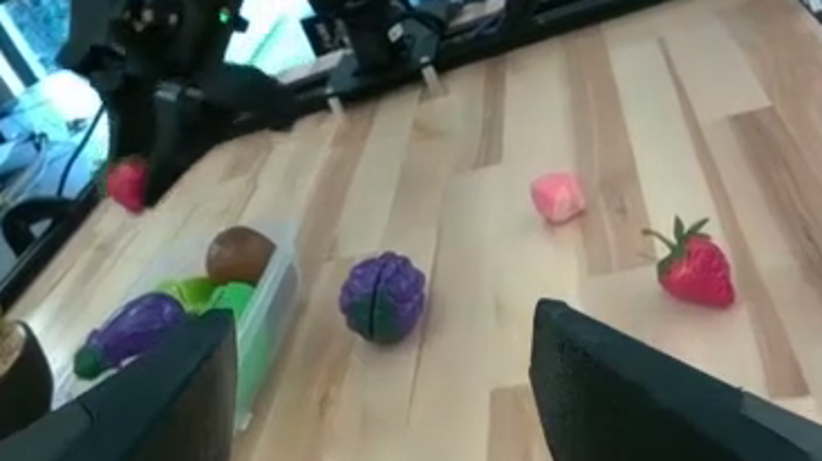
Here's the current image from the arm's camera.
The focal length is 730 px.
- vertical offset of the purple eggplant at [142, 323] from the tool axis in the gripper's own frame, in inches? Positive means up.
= -6.2
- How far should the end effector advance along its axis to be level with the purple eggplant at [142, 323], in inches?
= 11.4
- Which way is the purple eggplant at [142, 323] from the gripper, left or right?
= left
